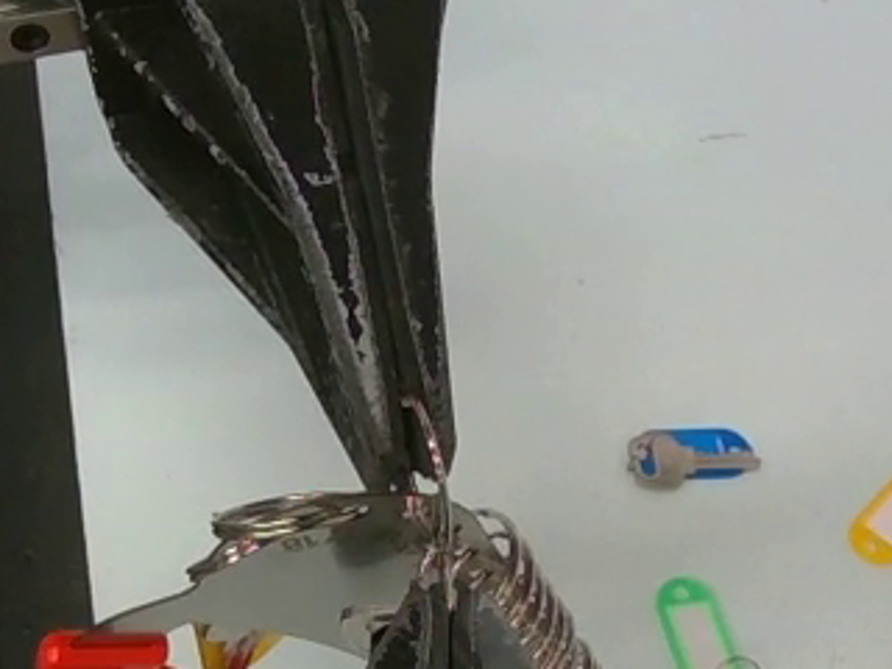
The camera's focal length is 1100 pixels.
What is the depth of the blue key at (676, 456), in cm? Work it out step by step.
Physical size ≈ 5.2 cm
Opposite edges: (627, 461), (752, 450)
Size in pixels = √((752 − 627)² + (461 − 450)²) = 125 px
Depth = focal length × physical size / size in pixels = 1100 × 5.2 / 125 = 45.8 cm
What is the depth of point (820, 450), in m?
0.44
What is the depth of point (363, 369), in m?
0.15
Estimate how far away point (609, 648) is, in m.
0.39
